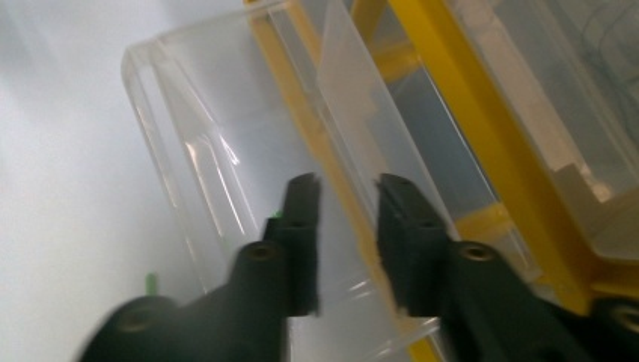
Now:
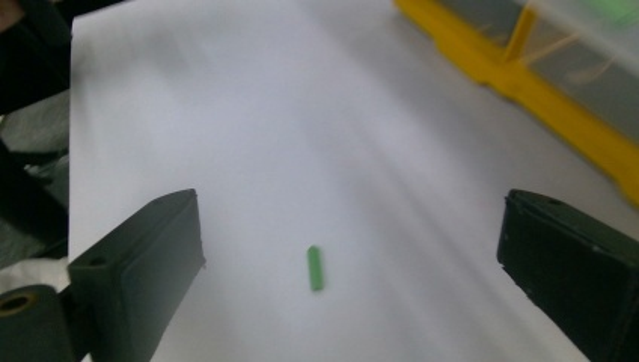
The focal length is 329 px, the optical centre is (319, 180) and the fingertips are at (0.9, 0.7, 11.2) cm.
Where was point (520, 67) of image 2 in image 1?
[324, 139]
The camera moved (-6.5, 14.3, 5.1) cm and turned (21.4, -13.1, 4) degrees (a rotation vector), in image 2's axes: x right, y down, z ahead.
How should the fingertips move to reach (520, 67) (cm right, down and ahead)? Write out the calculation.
In image 1: (324, 139)
Lens distortion: small
Corrected for the turn = (324, 139) rotated by (-21.4, 13.1, -4) degrees = (404, 262)
Disparity in y = 262 − 67 = 195 px
Pixels from centre = 262 − 180 = 82 px
Depth = (focal length × move down − pixels from centre × move ahead) / disparity = (329 × 14.3 − 82 × 5.1) / 195 = (4704.7 − 418.2) / 195 = 4286.5 / 195 = 22.0 cm
Right of the camera ≈ 13.7 cm
Down from the camera ≈ -7.6 cm
Offset = (right, down, depth) − fingertips = (13.7, -7.6, 22.0) − (0.9, 0.7, 11.2) = (12.8, -8.3, 10.8) cm
Is that point where the fingertips would close? no
